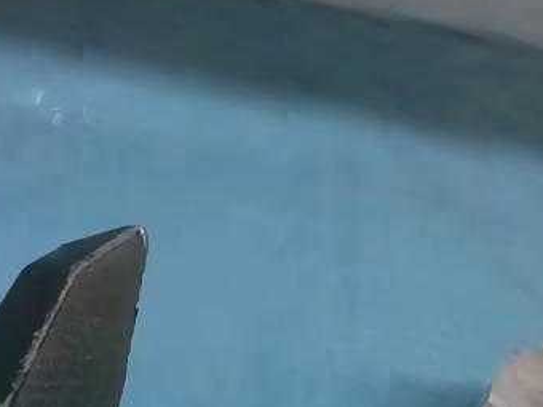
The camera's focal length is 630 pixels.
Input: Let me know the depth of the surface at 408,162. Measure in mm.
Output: Looks like 355 mm.
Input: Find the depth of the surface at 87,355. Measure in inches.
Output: The surface at 87,355 sits about 3.1 in away.
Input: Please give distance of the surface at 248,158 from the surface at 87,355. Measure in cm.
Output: Close to 24.5 cm.
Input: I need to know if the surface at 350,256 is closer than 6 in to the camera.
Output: no
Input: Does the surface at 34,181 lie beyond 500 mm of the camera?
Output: no
